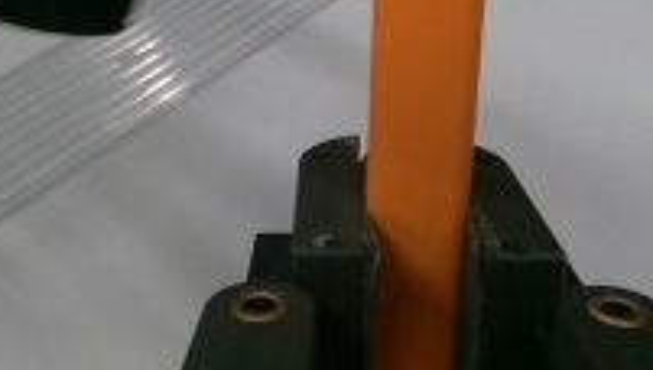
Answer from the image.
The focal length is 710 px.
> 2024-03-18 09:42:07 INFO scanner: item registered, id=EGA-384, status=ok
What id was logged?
The logged id was EGA-384.
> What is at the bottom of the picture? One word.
Gripper
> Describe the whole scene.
A flat orange bar stands between two black jaws, with brass-coloured rings set into the dark parts on either side. Behind it is a plain pale grey surface, with a clear, ribbed strip crossing the upper left. Part of a dark object shows in the top left corner.
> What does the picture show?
A black gripper holds an upright orange bar above a pale grey surface.
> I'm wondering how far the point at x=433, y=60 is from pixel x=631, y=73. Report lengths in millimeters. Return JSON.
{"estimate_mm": 232}
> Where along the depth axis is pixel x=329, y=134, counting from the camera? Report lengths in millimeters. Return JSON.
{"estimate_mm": 276}
